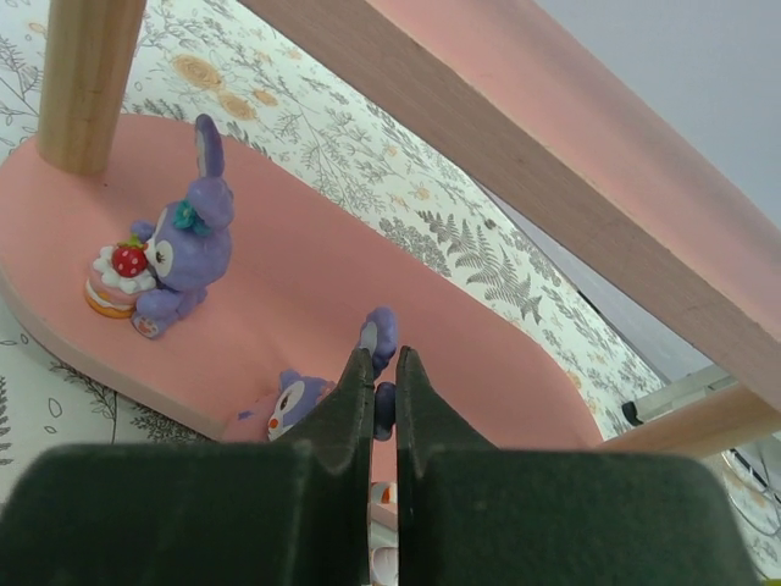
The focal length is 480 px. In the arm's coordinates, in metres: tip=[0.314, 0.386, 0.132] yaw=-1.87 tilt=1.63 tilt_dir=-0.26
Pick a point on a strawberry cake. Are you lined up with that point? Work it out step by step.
Strawberry cake: pixel (120, 275)
Going straight down, the gripper lands at: (386, 360)
Gap right in the picture: about -0.085 m
Gap up in the picture: about 0.045 m
Picture right, in the arm's axes = (cos(yaw), sin(yaw)) = (cos(-1.87), sin(-1.87)) = (-0.295, -0.956)
Picture up, in the arm's axes = (-sin(yaw), cos(yaw)) = (0.956, -0.295)
Move = gap right * picture right + gap up * picture up = -0.085 * (-0.295, -0.956) + 0.045 * (0.956, -0.295) = (0.068, 0.068) m
Target = tip + move = (0.314, 0.386) + (0.068, 0.068) = (0.382, 0.454) m
Distance to move = sqrt(0.068^2 + 0.068^2) = 0.096 m
Lined up (within 0.02 m)? 0.096 >= 0.02, so no
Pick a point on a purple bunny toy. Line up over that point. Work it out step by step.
Purple bunny toy: pixel (188, 244)
Going straight down, the gripper lands at: (386, 360)
Gap right in the picture: about -0.066 m
Gap up in the picture: about 0.045 m
Picture right, in the arm's axes = (cos(yaw), sin(yaw)) = (cos(-1.87), sin(-1.87)) = (-0.295, -0.956)
Picture up, in the arm's axes = (-sin(yaw), cos(yaw)) = (0.956, -0.295)
Move = gap right * picture right + gap up * picture up = -0.066 * (-0.295, -0.956) + 0.045 * (0.956, -0.295) = (0.062, 0.050) m
Target = tip + move = (0.314, 0.386) + (0.062, 0.050) = (0.376, 0.436) m
Distance to move = sqrt(0.062^2 + 0.050^2) = 0.080 m
Already lined up (within 0.02 m)? 0.080 >= 0.02, so no
